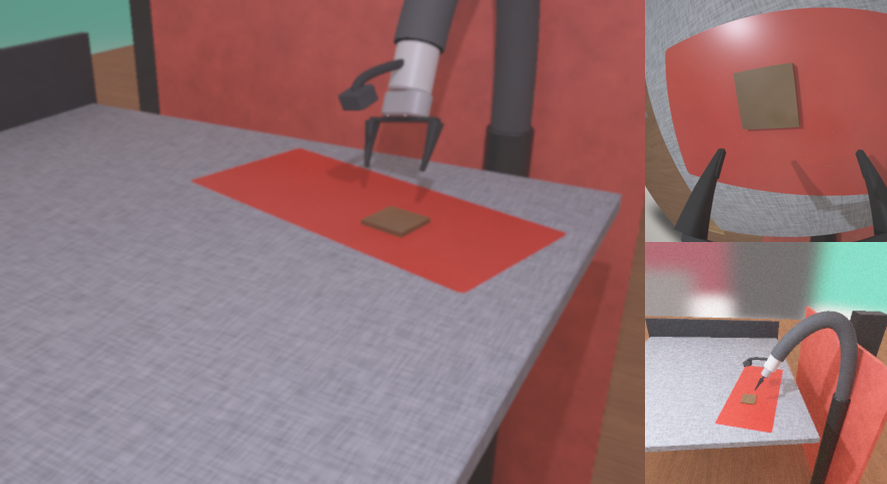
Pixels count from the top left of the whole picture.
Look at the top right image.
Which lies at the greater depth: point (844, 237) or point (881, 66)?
point (844, 237)
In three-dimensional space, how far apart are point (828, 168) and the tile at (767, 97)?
11.6 centimeters
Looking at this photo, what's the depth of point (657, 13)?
18.8 centimeters
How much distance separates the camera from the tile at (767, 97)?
15.9 centimeters
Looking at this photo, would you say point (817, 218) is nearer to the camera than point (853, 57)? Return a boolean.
false
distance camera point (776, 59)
15.1 centimeters
